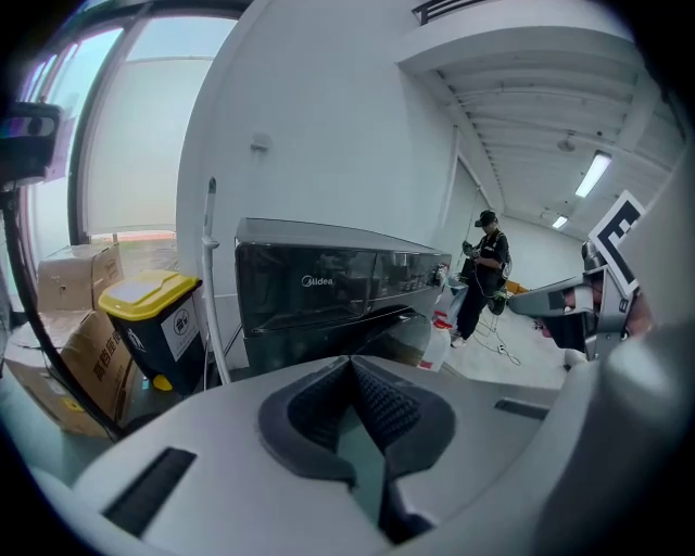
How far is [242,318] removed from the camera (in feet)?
0.628

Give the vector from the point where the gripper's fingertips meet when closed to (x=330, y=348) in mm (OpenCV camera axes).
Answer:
(-39, 78, 176)

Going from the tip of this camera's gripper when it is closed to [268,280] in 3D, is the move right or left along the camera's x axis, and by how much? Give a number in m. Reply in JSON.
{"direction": "left", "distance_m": 0.106}

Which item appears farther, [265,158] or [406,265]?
[265,158]

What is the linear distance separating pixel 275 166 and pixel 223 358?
865mm

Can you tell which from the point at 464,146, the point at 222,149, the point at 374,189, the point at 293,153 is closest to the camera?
the point at 222,149

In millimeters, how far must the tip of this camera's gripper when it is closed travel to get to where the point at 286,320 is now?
147

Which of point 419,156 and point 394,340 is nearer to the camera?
point 394,340

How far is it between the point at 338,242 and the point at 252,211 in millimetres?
715

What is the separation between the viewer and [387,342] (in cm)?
32.2

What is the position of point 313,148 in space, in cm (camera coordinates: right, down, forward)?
(-18.6, -70.7, 75.2)

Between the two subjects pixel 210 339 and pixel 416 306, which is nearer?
pixel 416 306

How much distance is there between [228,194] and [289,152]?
0.373 metres

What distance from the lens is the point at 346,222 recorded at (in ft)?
3.474

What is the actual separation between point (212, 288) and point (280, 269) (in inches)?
12.49

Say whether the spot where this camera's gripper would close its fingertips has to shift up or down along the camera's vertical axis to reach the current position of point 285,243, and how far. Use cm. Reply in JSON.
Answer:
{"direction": "up", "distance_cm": 9.4}

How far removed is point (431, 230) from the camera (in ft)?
5.692

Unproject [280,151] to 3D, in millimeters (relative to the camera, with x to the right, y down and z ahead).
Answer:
(-337, -636, 675)

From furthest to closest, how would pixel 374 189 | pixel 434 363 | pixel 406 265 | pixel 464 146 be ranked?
1. pixel 464 146
2. pixel 374 189
3. pixel 434 363
4. pixel 406 265

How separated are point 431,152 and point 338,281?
1.820 meters

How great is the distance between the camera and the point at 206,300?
362 millimetres

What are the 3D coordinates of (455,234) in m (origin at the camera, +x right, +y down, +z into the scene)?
(1.792, -0.710, 2.375)

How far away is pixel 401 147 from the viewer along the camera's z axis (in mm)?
1059

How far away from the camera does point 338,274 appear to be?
239 millimetres

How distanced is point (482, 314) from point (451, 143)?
323.4 cm

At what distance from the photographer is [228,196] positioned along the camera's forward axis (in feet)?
2.063

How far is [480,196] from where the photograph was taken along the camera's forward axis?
8.929 feet
